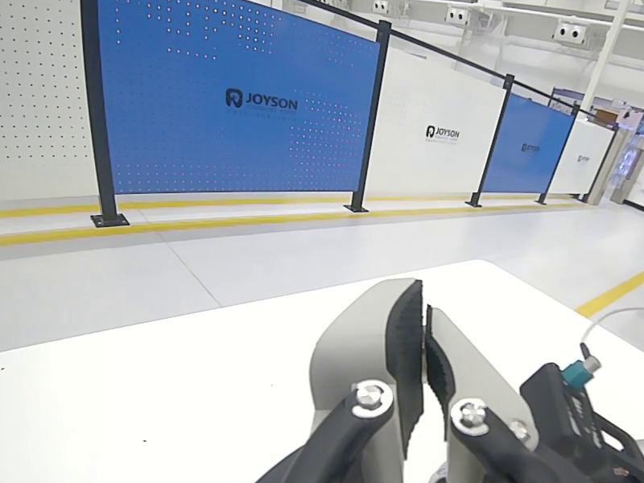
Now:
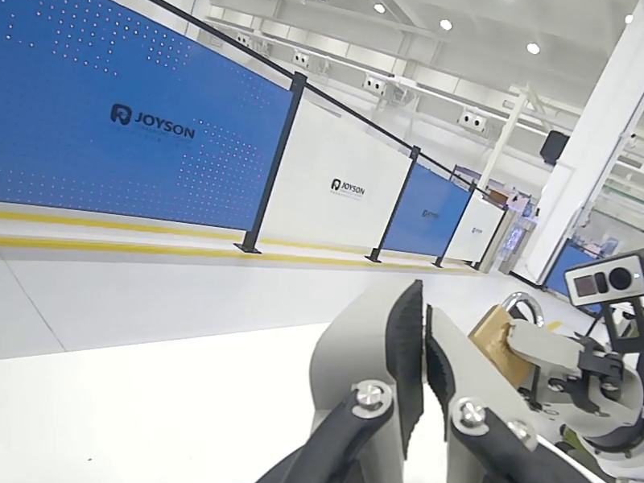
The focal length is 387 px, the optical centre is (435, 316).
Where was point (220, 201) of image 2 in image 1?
[327, 166]
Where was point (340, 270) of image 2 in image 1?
[442, 219]
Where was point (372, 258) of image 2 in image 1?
[472, 203]
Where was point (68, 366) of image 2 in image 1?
[240, 316]
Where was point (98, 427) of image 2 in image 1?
[270, 362]
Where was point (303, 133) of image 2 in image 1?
[392, 84]
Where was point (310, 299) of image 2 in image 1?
[417, 250]
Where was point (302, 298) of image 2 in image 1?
[409, 250]
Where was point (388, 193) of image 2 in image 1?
[483, 132]
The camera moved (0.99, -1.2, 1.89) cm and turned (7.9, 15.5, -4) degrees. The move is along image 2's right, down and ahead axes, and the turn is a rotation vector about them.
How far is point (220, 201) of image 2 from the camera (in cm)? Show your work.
In image 1: (327, 166)
Lens distortion: small
Without the rotation = (327, 166) rotated by (-7.9, -15.5, 4) degrees = (220, 200)
Shift in y = 200 - 201 = -1 px, too small to triangulate
Estimated depth: about 228.8 cm
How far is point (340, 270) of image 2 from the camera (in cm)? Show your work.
In image 1: (442, 219)
Lens distortion: small
Without the rotation = (442, 219) rotated by (-7.9, -15.5, 4) degrees = (341, 269)
Shift in x = 341 - 340 = 1 px, too small to triangulate
Estimated depth: about 301.4 cm
